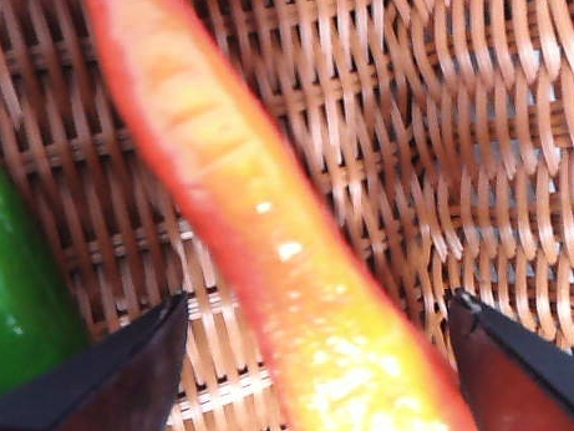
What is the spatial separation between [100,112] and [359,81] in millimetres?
66

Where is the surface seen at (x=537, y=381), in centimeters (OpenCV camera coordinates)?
(3.5, 2.3, 7.8)

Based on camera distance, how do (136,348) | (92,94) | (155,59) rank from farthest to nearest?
(92,94)
(155,59)
(136,348)

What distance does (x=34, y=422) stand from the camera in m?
0.067

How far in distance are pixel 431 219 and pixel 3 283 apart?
105mm

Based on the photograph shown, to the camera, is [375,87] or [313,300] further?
[375,87]

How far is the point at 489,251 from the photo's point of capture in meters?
0.148

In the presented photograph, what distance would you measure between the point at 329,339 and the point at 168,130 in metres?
0.053

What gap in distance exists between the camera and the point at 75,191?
141 millimetres

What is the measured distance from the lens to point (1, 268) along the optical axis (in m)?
0.109

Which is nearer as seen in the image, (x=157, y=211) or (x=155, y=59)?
(x=155, y=59)

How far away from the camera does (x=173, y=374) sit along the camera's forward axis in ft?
0.338

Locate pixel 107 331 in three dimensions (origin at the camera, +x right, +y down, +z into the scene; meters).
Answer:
(-0.045, 0.029, 0.148)

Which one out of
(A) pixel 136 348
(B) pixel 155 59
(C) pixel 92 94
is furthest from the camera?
(C) pixel 92 94

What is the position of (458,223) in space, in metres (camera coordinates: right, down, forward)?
(0.047, 0.002, 0.151)

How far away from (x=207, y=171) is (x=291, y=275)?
27mm

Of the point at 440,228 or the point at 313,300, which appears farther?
the point at 440,228

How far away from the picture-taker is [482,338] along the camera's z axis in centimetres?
9.4

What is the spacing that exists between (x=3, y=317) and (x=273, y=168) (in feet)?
0.188

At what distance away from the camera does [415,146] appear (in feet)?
0.507

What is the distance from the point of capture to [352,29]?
147mm

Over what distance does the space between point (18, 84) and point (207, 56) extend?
0.167 feet

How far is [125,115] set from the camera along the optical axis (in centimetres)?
11.5
